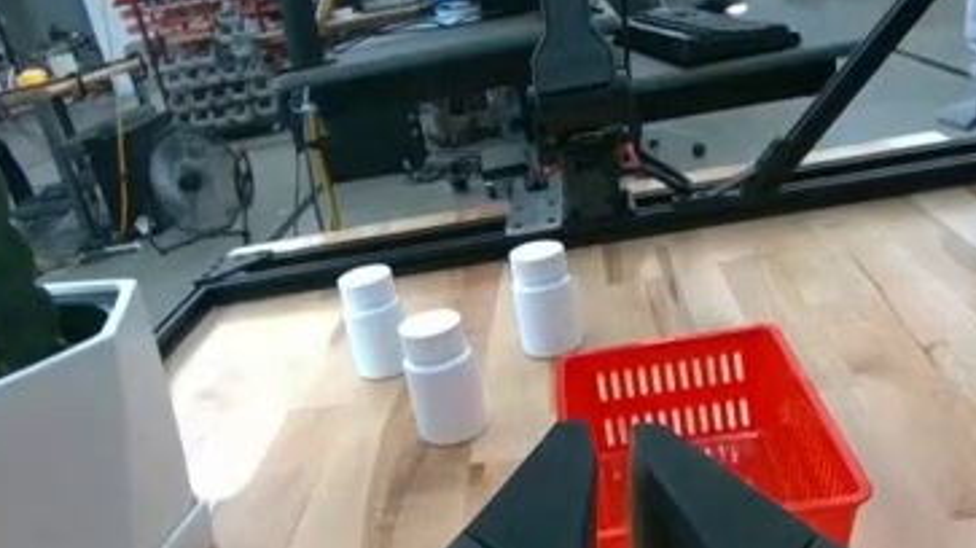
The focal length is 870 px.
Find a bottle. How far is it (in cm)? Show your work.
Location: (544, 291)
Opposite edges: (538, 241), (552, 356)
Span in pixels = sqrt((552 - 538)**2 + (356 - 241)**2) = 116 px
Real span ~ 7.9 cm
Depth = focal length * real span / span in pixels = 870 * 7.9 / 116 = 59.2 cm
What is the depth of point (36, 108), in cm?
354.6
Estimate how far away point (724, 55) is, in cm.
115.4
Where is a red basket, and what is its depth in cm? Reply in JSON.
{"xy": [719, 385], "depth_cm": 45.7}
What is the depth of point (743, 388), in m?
0.455
